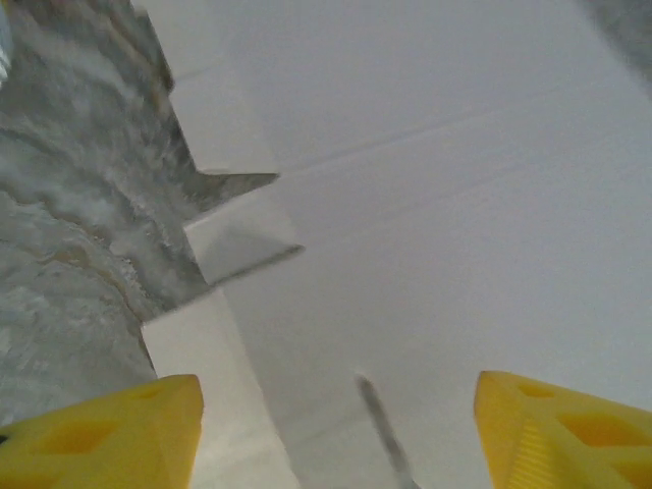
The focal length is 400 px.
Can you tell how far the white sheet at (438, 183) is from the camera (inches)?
The depth is 8.3 inches.
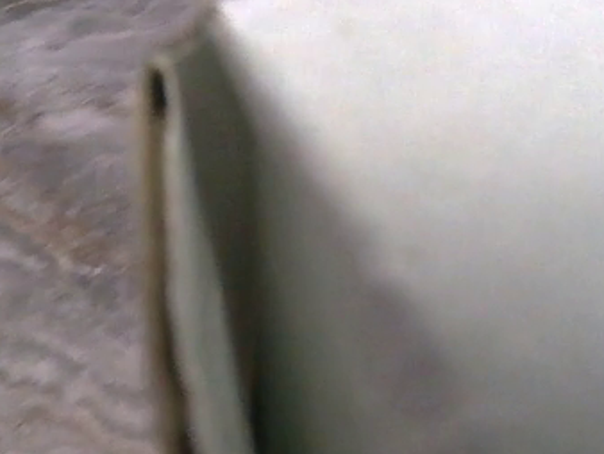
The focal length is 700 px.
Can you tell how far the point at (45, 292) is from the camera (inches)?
The depth is 11.6 inches.
